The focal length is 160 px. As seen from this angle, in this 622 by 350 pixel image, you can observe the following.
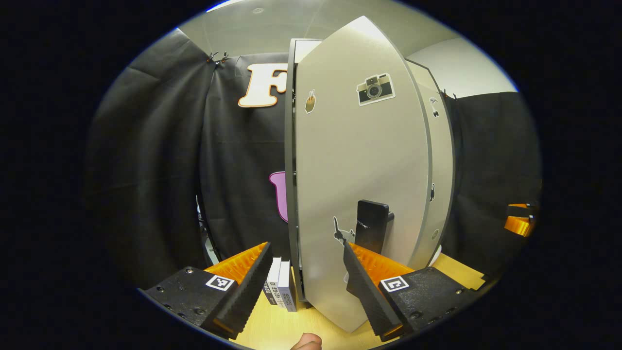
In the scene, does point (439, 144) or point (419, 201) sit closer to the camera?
point (419, 201)

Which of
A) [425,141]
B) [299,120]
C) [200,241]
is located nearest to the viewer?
[425,141]

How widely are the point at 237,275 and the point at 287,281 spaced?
0.439 meters

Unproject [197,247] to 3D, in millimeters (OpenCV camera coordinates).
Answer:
(-502, 356, 483)

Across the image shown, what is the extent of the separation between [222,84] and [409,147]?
0.862 metres

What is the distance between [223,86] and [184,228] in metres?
0.768

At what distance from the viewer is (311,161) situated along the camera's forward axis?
271mm

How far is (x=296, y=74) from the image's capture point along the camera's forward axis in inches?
11.75

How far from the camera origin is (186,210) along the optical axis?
1.541 feet

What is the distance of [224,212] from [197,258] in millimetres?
300

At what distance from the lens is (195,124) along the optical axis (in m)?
0.502

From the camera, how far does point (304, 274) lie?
0.336m

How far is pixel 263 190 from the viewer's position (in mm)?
681

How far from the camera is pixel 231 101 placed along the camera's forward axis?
23.25 inches

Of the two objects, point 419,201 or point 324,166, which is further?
point 324,166

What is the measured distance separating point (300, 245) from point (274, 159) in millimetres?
447

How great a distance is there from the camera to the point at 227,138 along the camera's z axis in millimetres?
617

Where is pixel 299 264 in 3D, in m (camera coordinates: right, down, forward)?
(-0.029, 0.258, 0.346)

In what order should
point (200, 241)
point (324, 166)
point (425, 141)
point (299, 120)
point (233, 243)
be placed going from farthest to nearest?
1. point (233, 243)
2. point (200, 241)
3. point (299, 120)
4. point (324, 166)
5. point (425, 141)

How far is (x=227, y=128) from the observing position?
60.9cm

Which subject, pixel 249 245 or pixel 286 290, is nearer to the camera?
pixel 286 290

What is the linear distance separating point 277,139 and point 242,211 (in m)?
0.409

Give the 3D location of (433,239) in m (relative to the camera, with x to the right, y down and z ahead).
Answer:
(0.408, 0.237, 0.353)
